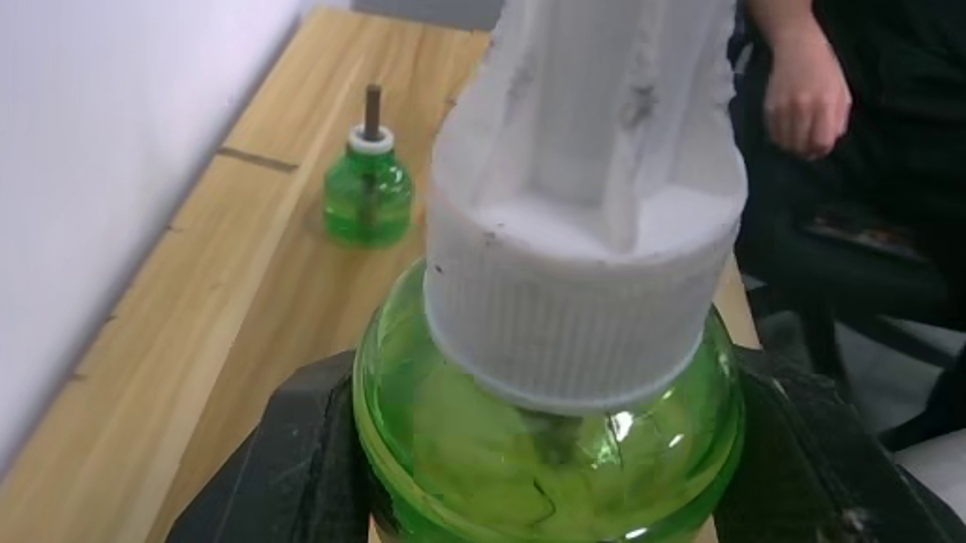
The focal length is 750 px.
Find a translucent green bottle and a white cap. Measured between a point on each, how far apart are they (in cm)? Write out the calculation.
Translucent green bottle: pixel (534, 525), depth: about 6.8 cm
White cap: pixel (589, 200), depth: about 5.7 cm
Gap in the image plane: about 2.8 cm
Depth gap = 6.8 - 5.7 = 1.1 cm
Total distance = sqrt(gap in the image plane^2 + depth gap^2) = sqrt(2.8^2 + 1.1^2) = 3.0 cm
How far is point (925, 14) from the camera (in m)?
0.873
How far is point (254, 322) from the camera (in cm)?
32.7
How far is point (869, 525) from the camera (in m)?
0.061
